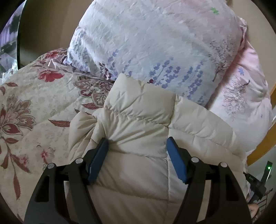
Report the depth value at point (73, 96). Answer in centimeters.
16.6 cm
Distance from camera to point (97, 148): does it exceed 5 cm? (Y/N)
Y
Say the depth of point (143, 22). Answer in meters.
0.142 m
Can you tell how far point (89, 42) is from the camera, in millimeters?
168 mm
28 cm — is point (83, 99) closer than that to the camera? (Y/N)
Y
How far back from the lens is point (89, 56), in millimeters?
187 mm
